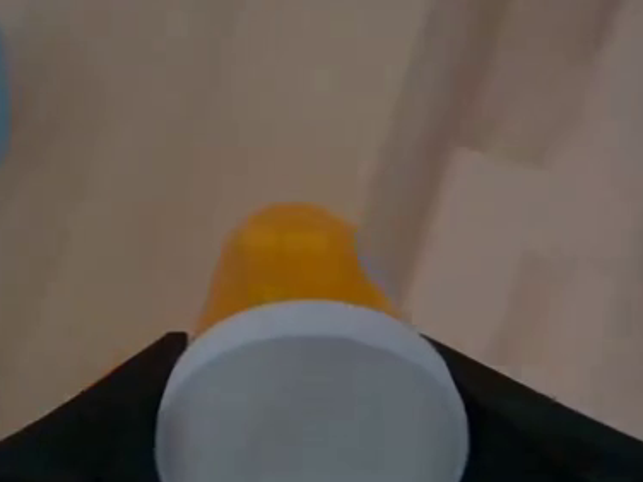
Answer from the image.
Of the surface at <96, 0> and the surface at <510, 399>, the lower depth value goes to the surface at <510, 399>.
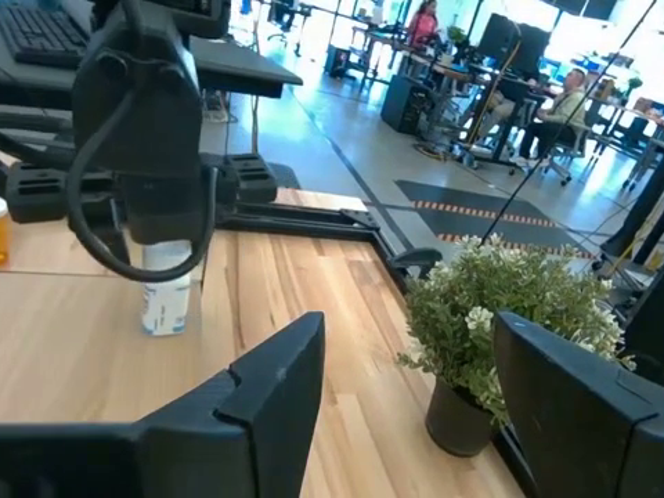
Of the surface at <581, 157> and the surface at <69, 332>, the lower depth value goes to the surface at <69, 332>.
